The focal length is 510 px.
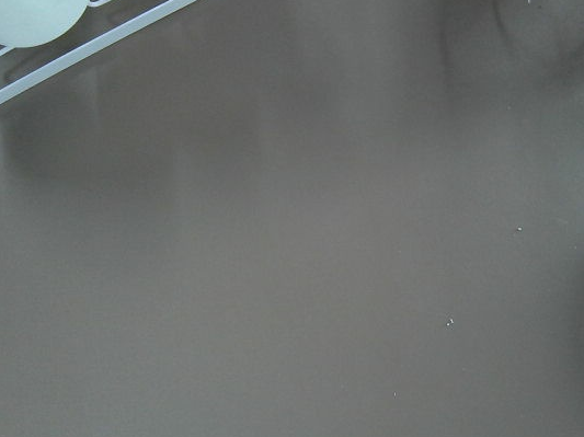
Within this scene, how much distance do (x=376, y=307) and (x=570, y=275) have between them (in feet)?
0.468

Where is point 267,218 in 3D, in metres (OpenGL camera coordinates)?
(-0.017, 0.000, -0.363)

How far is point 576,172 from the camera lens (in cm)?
36.5

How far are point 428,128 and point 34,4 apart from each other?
0.842 feet

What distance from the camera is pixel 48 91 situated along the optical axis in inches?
14.58

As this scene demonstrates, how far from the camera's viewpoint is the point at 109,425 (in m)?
0.352

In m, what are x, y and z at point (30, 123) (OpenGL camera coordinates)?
(-0.185, 0.067, -0.369)

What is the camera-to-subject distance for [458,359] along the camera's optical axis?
0.355 meters

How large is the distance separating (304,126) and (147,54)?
0.408 ft

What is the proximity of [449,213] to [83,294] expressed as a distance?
264 mm

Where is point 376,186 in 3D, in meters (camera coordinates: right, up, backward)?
(0.061, 0.023, -0.365)

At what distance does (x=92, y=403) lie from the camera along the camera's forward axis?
0.353 meters

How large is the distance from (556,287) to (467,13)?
0.694ft

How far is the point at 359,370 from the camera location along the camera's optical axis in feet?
1.163

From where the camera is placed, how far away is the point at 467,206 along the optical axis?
1.192 feet

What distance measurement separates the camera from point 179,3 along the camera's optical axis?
1.214 ft

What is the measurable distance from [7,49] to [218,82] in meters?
0.150

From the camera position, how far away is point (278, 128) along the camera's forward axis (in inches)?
14.49
